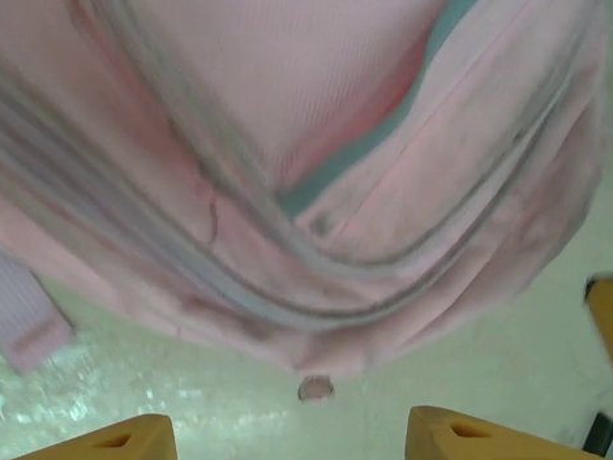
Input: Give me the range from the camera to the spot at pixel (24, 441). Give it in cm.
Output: Maybe 19.7 cm.
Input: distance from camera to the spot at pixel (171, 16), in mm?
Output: Roughly 151 mm.
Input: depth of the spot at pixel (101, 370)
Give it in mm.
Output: I'd estimate 209 mm.
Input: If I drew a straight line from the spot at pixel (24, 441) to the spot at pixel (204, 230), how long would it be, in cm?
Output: About 12.2 cm apart.
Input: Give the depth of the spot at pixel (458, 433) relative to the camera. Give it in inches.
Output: Maybe 3.2 in.
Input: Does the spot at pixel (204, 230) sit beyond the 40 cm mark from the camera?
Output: No
